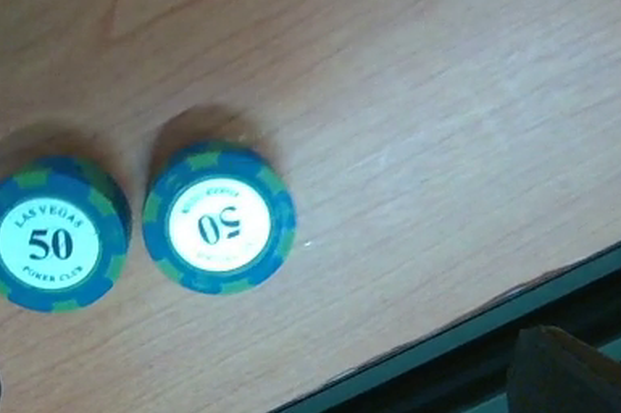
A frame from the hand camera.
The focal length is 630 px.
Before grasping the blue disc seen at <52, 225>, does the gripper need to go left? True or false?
True
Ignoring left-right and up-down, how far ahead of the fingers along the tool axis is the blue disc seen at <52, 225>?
0.065 meters
